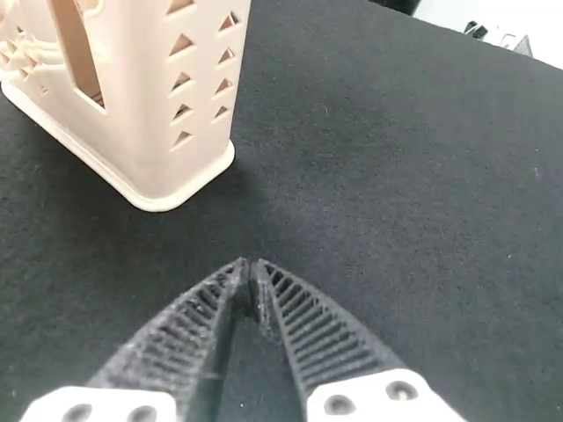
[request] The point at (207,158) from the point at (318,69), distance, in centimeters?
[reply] around 13.6cm
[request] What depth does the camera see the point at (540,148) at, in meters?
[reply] around 0.290m
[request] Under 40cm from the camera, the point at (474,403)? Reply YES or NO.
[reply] YES
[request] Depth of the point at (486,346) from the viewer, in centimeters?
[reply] around 19.7cm
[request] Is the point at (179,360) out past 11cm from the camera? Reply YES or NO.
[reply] NO
